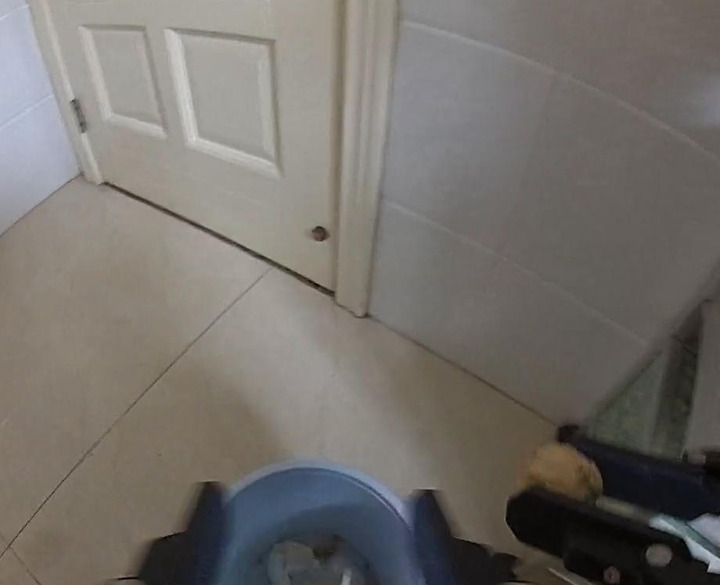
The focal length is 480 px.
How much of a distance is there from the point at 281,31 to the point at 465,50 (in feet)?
0.901

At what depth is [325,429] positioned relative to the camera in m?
0.781

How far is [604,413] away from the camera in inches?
27.00

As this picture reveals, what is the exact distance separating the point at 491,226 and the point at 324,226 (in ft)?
1.045

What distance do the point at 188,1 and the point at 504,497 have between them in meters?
0.951

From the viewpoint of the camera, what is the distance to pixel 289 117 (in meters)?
0.754

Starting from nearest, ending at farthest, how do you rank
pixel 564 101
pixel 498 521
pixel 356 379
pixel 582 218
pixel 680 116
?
pixel 680 116 < pixel 564 101 < pixel 582 218 < pixel 498 521 < pixel 356 379

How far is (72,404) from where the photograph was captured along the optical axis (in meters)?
0.768

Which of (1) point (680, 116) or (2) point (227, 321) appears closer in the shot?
(1) point (680, 116)

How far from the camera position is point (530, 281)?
70.1 centimetres

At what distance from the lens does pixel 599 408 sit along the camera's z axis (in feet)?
2.347

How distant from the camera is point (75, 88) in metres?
0.977

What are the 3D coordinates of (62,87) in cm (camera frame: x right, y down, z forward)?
(-71.0, -54.0, 98.9)

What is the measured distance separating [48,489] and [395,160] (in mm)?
761

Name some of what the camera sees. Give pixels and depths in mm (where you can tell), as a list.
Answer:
- blue bin (313, 579)
- tiled floor (125, 378): 815 mm
- white door (203, 64): 763 mm

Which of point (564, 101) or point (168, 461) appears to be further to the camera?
point (168, 461)

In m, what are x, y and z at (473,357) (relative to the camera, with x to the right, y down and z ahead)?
(0.206, 0.114, 0.873)

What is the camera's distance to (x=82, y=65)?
2.975 ft
